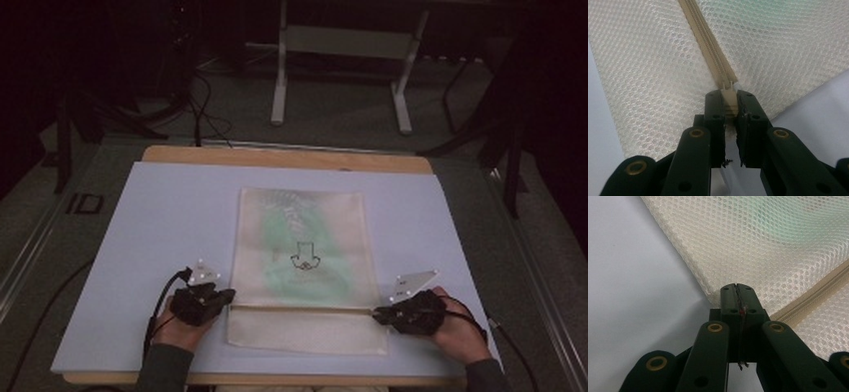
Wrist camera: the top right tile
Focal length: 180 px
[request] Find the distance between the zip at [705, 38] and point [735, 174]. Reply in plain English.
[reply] That's roughly 3.8 inches.
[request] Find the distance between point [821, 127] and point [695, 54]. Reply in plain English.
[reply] That's roughly 4.0 inches.
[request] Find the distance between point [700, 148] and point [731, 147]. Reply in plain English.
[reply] That's roughly 1.6 inches.
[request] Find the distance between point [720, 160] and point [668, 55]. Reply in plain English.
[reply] That's roughly 3.6 inches.
